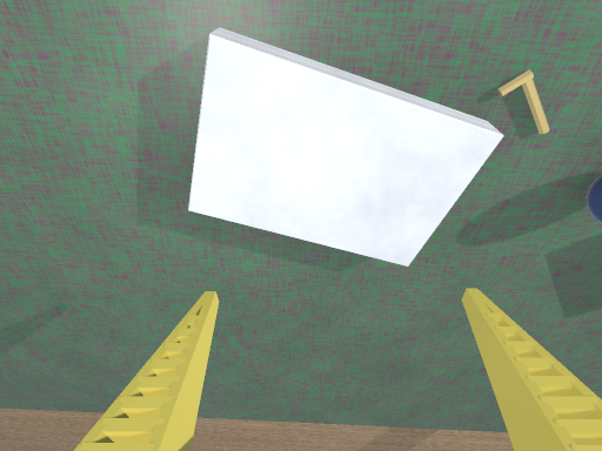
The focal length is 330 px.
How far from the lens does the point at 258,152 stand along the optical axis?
20.4 centimetres

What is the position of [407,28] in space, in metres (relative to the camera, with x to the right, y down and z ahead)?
(0.059, -0.109, 0.182)

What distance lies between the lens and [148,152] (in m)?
0.233

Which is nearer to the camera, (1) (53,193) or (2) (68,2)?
(2) (68,2)

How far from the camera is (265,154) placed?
0.671 feet

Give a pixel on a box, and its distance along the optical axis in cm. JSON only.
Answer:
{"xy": [327, 152], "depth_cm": 20.2}

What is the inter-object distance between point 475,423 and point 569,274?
1.061ft

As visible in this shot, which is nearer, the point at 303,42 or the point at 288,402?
the point at 303,42

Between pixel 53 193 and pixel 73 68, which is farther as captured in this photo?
pixel 53 193

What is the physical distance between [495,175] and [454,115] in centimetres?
7.2

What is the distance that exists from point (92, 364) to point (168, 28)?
0.418 meters

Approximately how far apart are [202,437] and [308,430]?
0.796m

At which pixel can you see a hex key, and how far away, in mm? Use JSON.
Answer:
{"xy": [530, 98], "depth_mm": 198}

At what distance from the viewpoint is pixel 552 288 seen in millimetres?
308

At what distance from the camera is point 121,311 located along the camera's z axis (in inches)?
13.74

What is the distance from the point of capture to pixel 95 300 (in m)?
0.338

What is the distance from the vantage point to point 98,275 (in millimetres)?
315

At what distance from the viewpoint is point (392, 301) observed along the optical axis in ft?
1.069

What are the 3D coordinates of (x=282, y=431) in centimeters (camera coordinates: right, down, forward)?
(-12.8, 144.4, 230.2)
